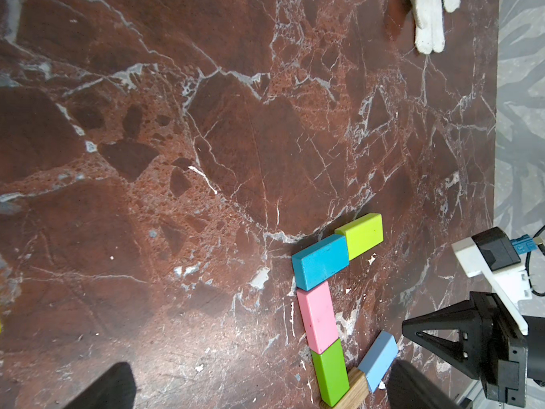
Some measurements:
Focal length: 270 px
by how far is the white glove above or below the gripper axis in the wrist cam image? It's 15.6 centimetres up.
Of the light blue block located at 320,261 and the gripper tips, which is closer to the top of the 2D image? The light blue block located at 320,261 is nearer the top of the 2D image than the gripper tips.
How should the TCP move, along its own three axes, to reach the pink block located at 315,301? Measured from the fingertips in the tool frame, the pink block located at 315,301 lies 4.9 centimetres to the right, 8.4 centimetres down and 12.8 centimetres forward.
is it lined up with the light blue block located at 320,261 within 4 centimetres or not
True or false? False.
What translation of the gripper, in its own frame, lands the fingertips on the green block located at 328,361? It's 6.5 centimetres to the right, 14.4 centimetres down and 11.5 centimetres forward.
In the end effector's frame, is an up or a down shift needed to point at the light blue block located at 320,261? Go down.
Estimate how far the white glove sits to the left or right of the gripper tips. I'd say 19.9 centimetres to the right.
